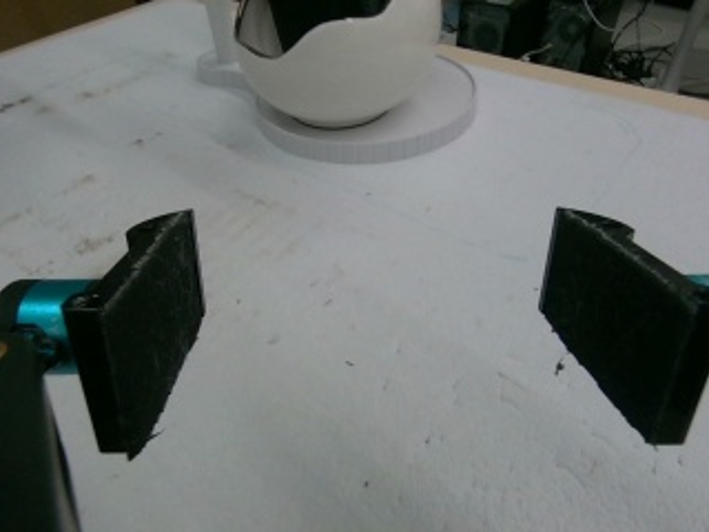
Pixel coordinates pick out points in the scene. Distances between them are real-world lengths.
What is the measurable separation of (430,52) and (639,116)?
0.522ft

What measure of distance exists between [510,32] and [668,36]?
83.9cm

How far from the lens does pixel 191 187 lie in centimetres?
30.8

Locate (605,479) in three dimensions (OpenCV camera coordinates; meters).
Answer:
(0.086, 0.073, 0.168)

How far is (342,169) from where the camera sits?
0.312m

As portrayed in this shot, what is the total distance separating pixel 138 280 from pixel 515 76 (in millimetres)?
393

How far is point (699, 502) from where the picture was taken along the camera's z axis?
16.2 centimetres

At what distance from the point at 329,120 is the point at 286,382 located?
0.178 metres

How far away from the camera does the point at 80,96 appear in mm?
420

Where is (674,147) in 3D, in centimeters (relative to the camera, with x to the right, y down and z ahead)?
(20.2, -7.5, 31.1)

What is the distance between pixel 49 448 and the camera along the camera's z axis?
2.01 inches

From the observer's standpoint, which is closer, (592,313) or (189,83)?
(592,313)

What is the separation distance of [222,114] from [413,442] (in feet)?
0.985

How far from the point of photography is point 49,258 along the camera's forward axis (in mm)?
265

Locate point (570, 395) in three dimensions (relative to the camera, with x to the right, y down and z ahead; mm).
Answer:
(84, 51, 191)

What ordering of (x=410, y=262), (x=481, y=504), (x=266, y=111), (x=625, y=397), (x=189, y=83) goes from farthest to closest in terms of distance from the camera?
(x=189, y=83) > (x=266, y=111) > (x=410, y=262) > (x=481, y=504) > (x=625, y=397)

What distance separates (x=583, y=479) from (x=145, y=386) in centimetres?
15.4

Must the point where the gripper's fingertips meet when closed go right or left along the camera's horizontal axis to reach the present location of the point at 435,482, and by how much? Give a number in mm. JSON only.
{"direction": "right", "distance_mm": 24}

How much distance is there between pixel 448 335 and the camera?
214 mm

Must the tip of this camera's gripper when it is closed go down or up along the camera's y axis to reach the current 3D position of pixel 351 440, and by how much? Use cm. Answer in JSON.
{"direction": "down", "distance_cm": 5.9}

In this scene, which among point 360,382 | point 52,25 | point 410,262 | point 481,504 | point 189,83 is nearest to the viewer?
point 481,504

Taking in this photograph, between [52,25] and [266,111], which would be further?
[52,25]

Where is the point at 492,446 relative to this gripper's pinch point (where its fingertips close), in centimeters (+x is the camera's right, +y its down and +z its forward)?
(4.6, 6.0, 6.5)

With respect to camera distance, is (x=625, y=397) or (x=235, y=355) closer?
(x=625, y=397)

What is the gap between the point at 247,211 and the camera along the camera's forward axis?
0.285m

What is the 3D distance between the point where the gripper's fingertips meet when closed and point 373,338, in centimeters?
10.5

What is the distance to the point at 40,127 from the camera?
382mm
